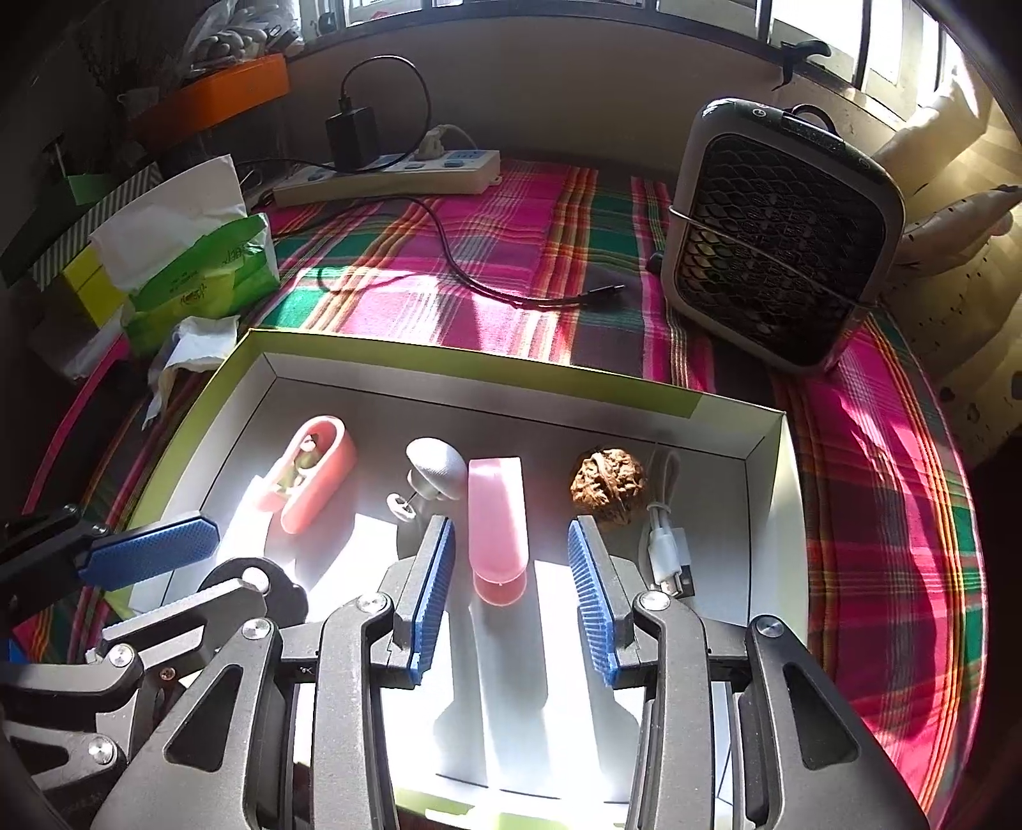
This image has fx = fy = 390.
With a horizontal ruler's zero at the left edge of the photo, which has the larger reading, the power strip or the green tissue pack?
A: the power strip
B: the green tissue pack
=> A
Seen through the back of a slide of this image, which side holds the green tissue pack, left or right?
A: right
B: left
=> A
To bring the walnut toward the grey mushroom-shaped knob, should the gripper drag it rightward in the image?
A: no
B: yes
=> A
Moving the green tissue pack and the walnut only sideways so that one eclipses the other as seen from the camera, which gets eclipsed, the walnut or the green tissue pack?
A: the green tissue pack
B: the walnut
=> A
